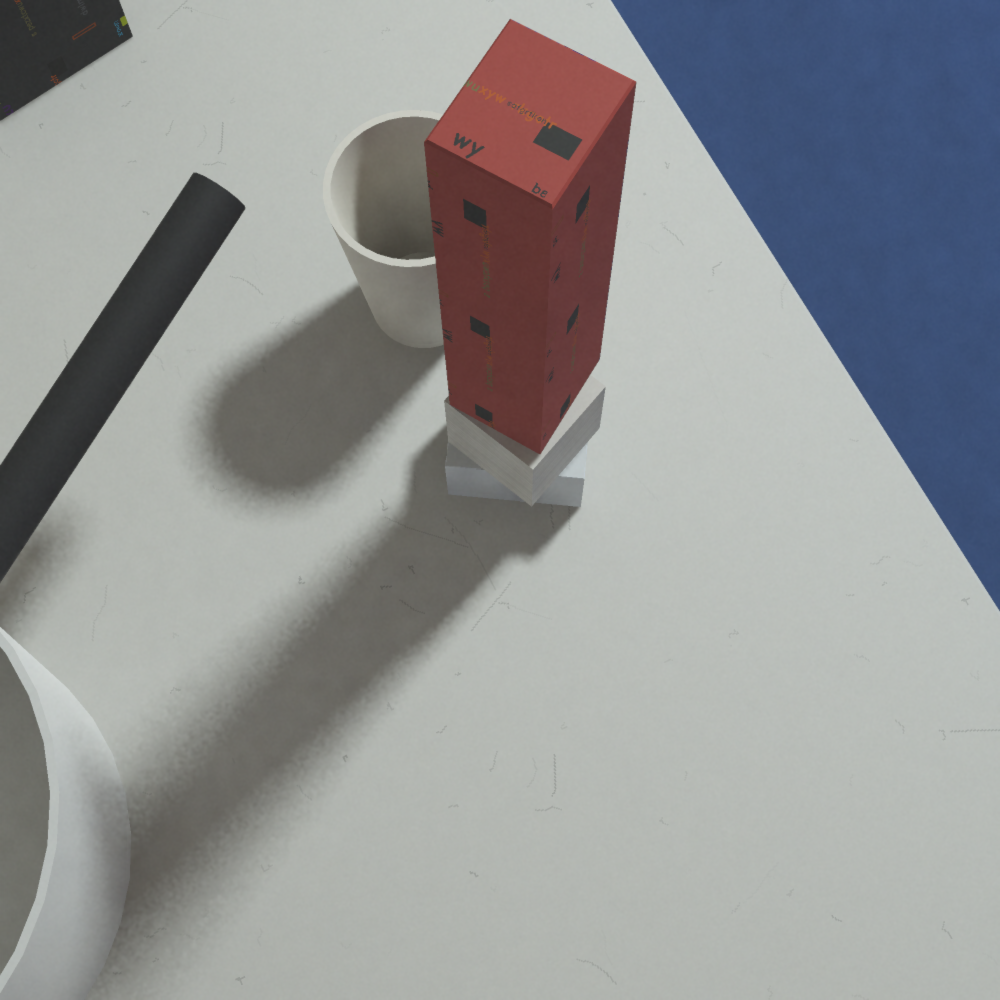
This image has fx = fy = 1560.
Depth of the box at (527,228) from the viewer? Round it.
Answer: 0.43 metres
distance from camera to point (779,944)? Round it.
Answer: 0.60 metres
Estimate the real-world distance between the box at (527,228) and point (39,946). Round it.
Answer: 0.28 metres
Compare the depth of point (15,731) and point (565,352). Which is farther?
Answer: Point (15,731)
